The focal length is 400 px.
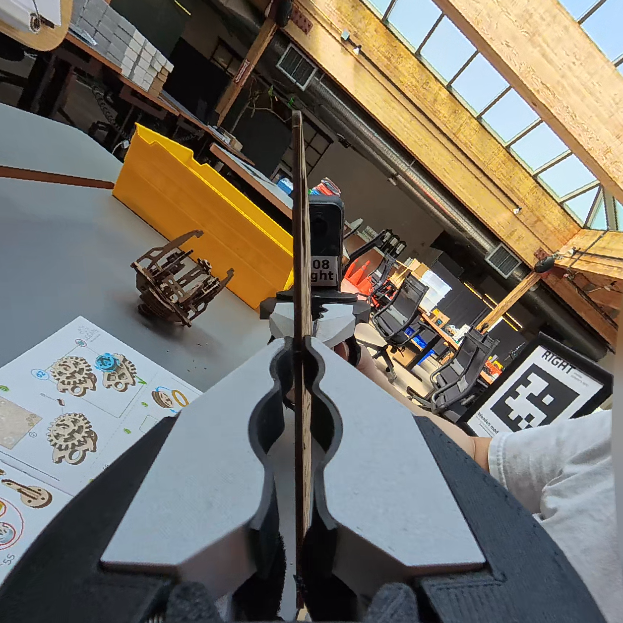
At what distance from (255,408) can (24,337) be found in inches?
9.26

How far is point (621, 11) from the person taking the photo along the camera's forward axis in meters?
4.963

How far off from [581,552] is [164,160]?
645 millimetres

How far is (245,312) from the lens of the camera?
588 millimetres

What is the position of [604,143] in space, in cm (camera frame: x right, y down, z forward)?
(281.0, -154.1, 424.2)

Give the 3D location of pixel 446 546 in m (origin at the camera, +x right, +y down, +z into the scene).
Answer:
(0.023, 0.040, 0.061)

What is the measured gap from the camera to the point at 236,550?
0.205ft

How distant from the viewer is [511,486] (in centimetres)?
42.2

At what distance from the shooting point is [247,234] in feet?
1.958

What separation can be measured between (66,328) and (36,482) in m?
0.144

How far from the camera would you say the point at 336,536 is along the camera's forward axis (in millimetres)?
64

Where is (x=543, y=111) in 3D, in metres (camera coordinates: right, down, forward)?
(2.230, -1.839, 4.284)

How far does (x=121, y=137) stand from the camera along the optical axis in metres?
3.526

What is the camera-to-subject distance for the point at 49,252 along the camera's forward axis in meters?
0.364

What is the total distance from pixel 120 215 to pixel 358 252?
10.269 feet

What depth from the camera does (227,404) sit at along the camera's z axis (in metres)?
0.097
